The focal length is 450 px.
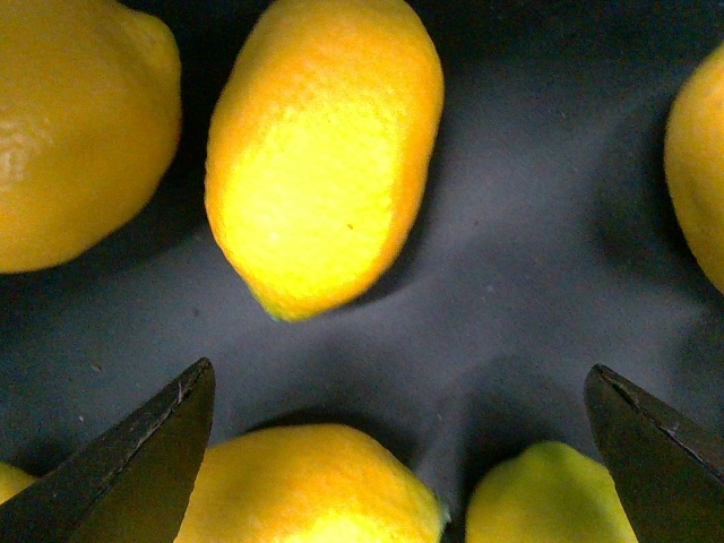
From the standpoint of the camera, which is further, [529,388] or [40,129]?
[529,388]

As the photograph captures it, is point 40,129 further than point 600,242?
No

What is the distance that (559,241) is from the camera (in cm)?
13.9

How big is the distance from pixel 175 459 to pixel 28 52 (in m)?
0.090

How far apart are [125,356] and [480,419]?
0.397 feet

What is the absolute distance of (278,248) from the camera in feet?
0.326

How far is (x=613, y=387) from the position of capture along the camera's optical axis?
91mm

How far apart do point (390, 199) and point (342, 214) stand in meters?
0.011

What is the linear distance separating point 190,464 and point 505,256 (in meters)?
0.104

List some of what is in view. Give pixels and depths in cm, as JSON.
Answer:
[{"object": "finely pitted lemon", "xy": [322, 158], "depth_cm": 9.5}]

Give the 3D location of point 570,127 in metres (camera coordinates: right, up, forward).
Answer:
(0.064, 0.046, 0.139)

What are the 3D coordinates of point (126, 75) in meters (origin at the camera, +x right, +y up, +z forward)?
(-0.058, 0.049, 0.109)

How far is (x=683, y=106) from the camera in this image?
0.375ft

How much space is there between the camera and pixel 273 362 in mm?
150

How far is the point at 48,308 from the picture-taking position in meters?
0.158

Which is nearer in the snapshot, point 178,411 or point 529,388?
point 178,411

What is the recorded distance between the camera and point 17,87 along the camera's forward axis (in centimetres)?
9.4

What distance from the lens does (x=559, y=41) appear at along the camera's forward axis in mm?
139
